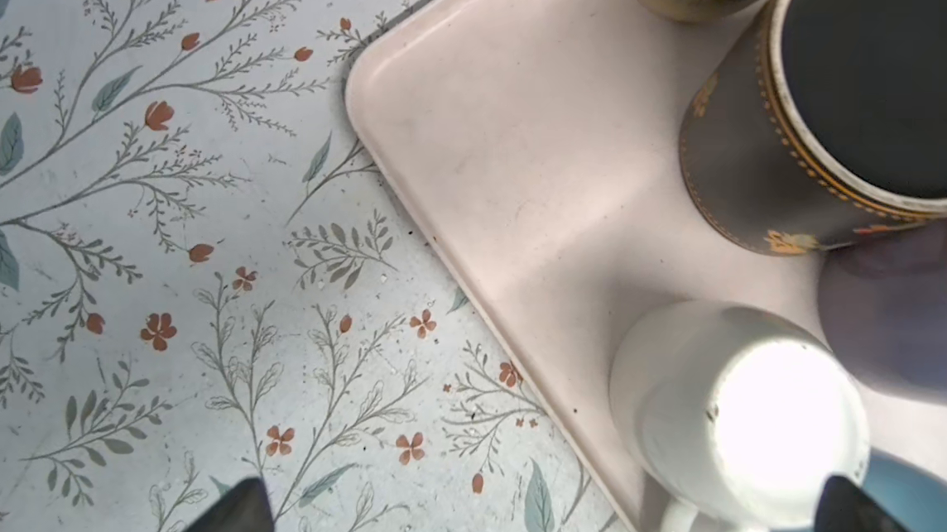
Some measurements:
Is the white mug at (732, 395) or the pink tray at (521, 93) located farther from the gripper's fingertips?
Answer:
The pink tray.
Which way, closer to the camera or farther from it, must the black mug at (869, 113) be carried to arrive at the pink tray at (521, 93)?
Answer:
Farther.
The pink tray at (521, 93) stays where it is. Does the black mug at (869, 113) need to be moved left or right to reach it?
Answer:
Left.
Going by the picture alone, is the white mug at (732, 395) up or down from the black mug at (869, 113)? One word.
Answer:
Down.
